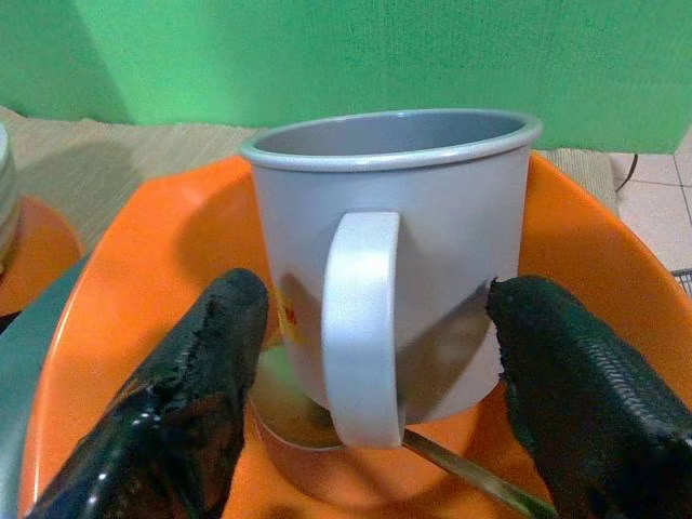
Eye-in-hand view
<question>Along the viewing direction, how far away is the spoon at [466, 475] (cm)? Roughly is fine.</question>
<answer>11 cm.</answer>
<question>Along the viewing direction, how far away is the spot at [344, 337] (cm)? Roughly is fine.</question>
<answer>8 cm.</answer>
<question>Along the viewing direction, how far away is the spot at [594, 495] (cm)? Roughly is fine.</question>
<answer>7 cm.</answer>
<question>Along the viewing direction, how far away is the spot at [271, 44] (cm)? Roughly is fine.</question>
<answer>25 cm.</answer>
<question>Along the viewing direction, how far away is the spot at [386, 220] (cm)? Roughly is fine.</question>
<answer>9 cm.</answer>
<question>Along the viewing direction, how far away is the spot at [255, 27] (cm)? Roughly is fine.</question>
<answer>24 cm.</answer>
